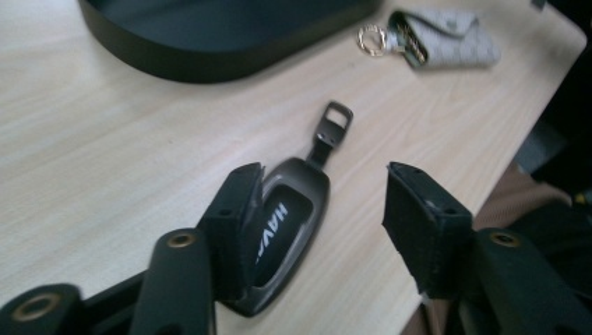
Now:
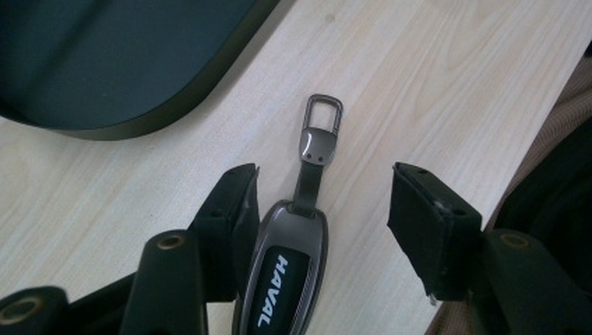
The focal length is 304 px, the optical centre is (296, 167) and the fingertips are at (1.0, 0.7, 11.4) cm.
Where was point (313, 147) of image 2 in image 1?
[327, 131]
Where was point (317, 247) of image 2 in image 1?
[319, 201]
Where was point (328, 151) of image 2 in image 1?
[339, 138]
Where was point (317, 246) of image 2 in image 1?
[319, 200]
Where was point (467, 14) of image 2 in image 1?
[444, 95]
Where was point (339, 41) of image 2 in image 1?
[356, 79]
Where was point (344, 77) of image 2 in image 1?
[355, 101]
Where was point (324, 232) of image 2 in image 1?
[326, 192]
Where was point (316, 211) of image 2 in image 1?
[322, 173]
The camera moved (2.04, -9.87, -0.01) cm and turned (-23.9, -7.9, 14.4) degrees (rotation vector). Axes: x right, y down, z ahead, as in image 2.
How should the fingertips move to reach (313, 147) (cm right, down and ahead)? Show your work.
In image 1: (327, 131)
Lens distortion: small
Corrected for the turn = (327, 131) rotated by (23.9, 7.9, -14.4) degrees = (349, -29)
Disparity in y = -29 - 147 = -176 px
Pixels from centre = -29 - 167 = -196 px
Depth = (focal length × move down - pixels from centre × move ahead) / disparity = (304 × (-9.87) - (-196) × (-0.01)) / (-176) = (-3000.48 - 1.96) / (-176) = -3002.44 / (-176) = 17.1 cm
Right of the camera = (x - centre x) × depth / focal length = (313 - 296) × 17.1 / 304 = 1.0 cm
Down from the camera = (y - centre y) × depth / focal length = (147 - 167) × 17.1 / 304 = -1.1 cm
Offset = (right, down, depth) - fingertips = (1.0, -1.1, 17.1) - (1.0, 0.7, 11.4) = (0.0, -1.8, 5.7) cm
Between the fingers? no
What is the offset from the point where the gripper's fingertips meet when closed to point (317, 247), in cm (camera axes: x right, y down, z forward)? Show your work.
In image 1: (319, 201)
Lens distortion: small
Corrected for the turn = (319, 201) rotated by (23.9, 7.9, -14.4) degrees = (356, 58)
Disparity in y = 58 - 247 = -189 px
Pixels from centre = 58 - 167 = -109 px
Depth = (focal length × move down - pixels from centre × move ahead) / disparity = (304 × (-9.87) - (-109) × (-0.01)) / (-189) = (-3000.48 - 1.09) / (-189) = -3001.57 / (-189) = 15.9 cm
Right of the camera = (x - centre x) × depth / focal length = (317 - 296) × 15.9 / 304 = 1.1 cm
Down from the camera = (y - centre y) × depth / focal length = (247 - 167) × 15.9 / 304 = 4.2 cm
Offset = (right, down, depth) - fingertips = (1.1, 4.2, 15.9) - (1.0, 0.7, 11.4) = (0.1, 3.5, 4.5) cm
Between the fingers? no
